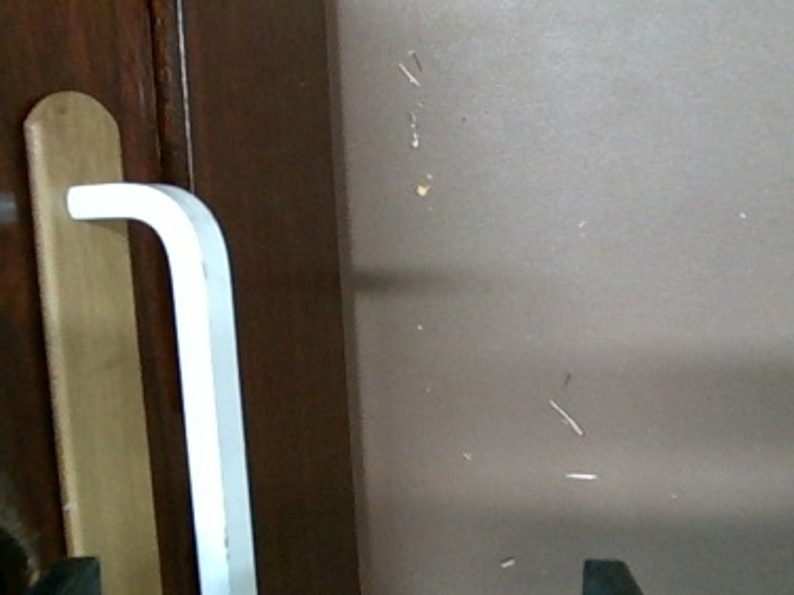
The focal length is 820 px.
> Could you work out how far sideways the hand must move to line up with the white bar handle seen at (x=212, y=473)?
Taken left-right from the claw, the white bar handle seen at (x=212, y=473) is located 2.8 centimeters left.
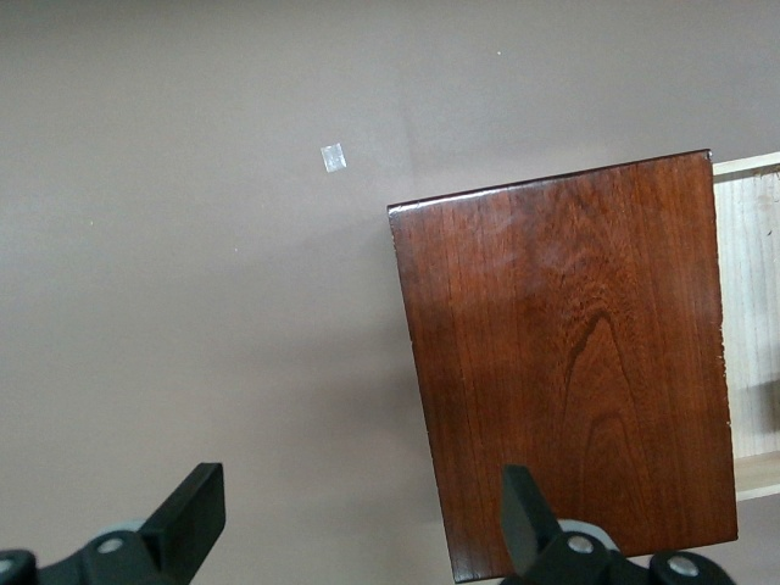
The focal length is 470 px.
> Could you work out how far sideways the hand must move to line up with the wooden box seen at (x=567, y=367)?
Taken left-right from the claw, the wooden box seen at (x=567, y=367) is located 15.5 centimeters right.
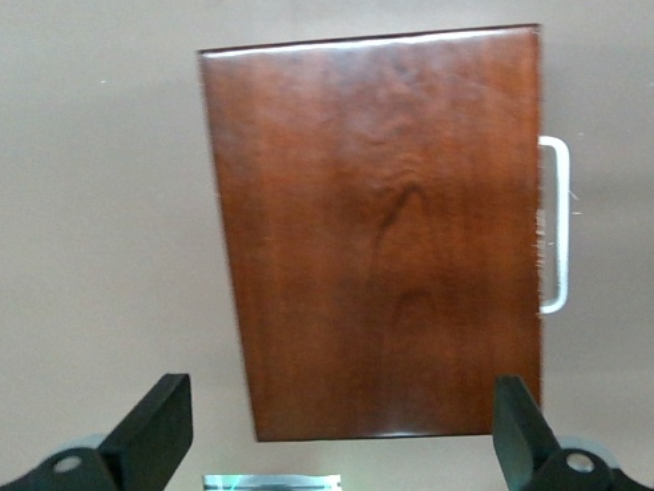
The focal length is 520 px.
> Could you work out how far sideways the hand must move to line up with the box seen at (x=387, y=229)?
Taken left-right from the claw, the box seen at (x=387, y=229) is located 1.9 centimeters right.
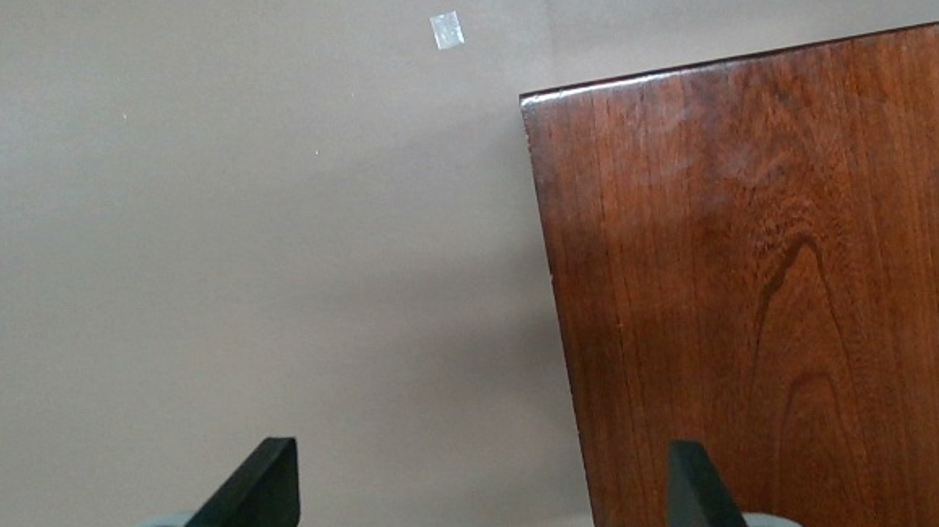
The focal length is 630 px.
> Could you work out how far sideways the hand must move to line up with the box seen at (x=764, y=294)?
Taken left-right from the claw, the box seen at (x=764, y=294) is located 16.0 centimeters right.
